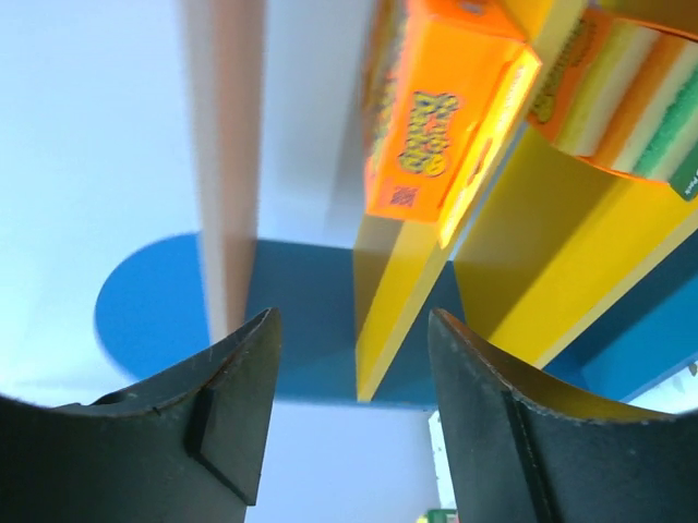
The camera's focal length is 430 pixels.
<question>Is `depth(the yellow tier at column 513, row 282) - depth(the orange pack at column 436, row 108)` negative or positive?</question>
<answer>Positive.</answer>
<question>Suppose a radar at the camera lens pinged once. Would the echo off the yellow tier at column 513, row 282 arrive before the echo off the orange pack at column 436, row 108?</question>
<answer>No.</answer>
